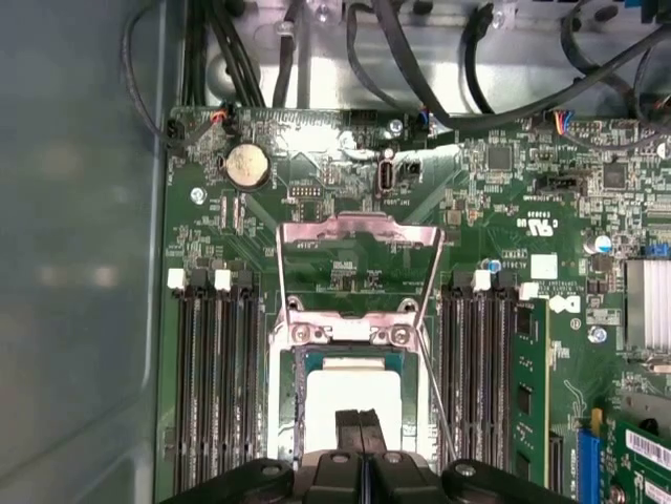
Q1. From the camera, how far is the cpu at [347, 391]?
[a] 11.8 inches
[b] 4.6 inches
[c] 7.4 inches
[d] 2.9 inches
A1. [c] 7.4 inches

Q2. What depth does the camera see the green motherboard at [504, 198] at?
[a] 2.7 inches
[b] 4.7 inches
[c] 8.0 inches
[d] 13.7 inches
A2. [c] 8.0 inches

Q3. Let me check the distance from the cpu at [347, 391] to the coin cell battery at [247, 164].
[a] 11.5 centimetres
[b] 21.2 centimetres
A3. [a] 11.5 centimetres

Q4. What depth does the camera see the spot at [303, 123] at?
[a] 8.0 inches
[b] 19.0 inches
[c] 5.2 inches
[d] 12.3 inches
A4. [a] 8.0 inches

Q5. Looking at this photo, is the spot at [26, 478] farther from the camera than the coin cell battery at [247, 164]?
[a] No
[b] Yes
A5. [a] No

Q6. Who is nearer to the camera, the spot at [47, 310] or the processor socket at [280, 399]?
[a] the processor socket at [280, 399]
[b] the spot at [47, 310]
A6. [b] the spot at [47, 310]

